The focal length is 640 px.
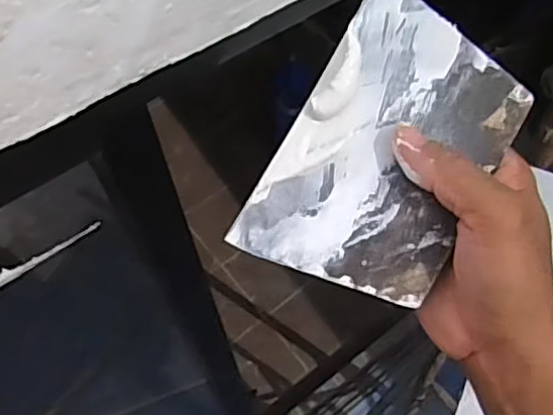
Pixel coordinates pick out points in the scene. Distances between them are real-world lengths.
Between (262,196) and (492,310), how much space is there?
0.116m

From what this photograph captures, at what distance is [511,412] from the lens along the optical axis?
29.7 centimetres

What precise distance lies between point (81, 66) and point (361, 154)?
0.222 m

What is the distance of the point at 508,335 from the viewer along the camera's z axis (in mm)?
268

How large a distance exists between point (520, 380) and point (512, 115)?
122 millimetres

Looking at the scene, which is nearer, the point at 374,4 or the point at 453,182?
the point at 453,182

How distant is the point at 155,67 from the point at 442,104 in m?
0.250

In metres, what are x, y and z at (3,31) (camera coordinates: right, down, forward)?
(-0.151, -0.099, 0.382)

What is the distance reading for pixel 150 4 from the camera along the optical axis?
1.407ft

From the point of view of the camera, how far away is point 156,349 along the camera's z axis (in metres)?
2.501

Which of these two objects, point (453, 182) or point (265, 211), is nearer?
point (453, 182)

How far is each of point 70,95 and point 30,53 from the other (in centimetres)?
4.9

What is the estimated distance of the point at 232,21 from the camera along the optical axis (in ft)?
1.603

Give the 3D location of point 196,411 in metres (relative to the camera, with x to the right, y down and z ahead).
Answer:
(-0.282, 0.748, 2.457)

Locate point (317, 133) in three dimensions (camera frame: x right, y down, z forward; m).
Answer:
(0.020, -0.035, 0.302)

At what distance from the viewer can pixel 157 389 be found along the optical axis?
96.71 inches

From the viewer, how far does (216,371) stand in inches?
97.79

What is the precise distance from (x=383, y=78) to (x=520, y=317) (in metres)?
0.125

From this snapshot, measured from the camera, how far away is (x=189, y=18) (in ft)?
1.507

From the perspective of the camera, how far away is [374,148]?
0.982 ft
